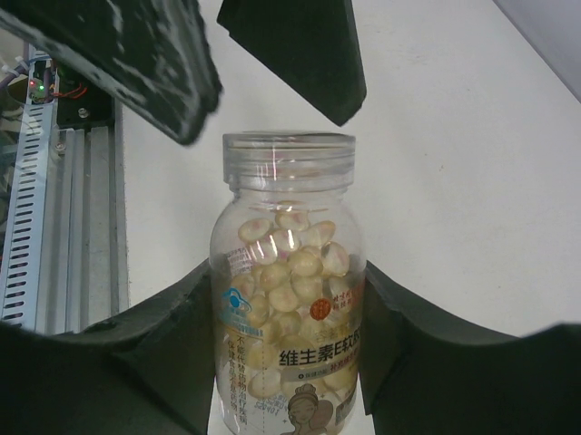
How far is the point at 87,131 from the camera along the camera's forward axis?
18.33 inches

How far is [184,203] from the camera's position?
421mm

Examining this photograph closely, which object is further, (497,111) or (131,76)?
(497,111)

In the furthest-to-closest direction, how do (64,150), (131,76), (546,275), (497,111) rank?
(497,111)
(64,150)
(546,275)
(131,76)

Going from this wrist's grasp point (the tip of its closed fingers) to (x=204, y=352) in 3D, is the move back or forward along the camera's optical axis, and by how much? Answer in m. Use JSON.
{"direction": "back", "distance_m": 0.042}

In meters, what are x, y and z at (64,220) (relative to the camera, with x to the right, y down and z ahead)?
(-0.261, 0.001, 0.403)

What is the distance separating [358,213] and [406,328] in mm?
365

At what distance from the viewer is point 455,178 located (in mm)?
472

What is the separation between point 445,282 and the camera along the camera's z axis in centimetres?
39.9

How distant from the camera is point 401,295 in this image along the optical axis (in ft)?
0.32

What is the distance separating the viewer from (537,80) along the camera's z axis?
1.924 feet

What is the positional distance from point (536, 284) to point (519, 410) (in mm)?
446

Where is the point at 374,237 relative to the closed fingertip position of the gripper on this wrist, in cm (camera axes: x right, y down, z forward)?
(9.9, 0.4, 27.0)

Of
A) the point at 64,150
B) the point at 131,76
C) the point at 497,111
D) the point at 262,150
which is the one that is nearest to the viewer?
the point at 131,76

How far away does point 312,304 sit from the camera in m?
0.09

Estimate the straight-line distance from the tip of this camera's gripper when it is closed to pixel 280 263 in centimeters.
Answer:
5.9

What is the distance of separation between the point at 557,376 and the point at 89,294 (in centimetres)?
40.9

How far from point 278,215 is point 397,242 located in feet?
1.16

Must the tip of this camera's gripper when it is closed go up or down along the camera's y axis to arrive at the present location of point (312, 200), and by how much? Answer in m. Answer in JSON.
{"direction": "up", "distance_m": 0.023}

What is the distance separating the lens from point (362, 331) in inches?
4.57

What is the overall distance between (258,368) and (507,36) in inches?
30.51

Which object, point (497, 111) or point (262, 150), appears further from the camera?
point (497, 111)

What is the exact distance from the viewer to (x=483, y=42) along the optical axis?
626mm

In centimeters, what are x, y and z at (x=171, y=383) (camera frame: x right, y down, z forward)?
(-2.7, 3.6, 7.8)

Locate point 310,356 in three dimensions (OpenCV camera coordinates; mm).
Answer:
(5, 38, 97)

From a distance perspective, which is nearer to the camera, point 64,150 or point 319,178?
point 319,178

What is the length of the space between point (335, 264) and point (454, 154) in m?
0.46
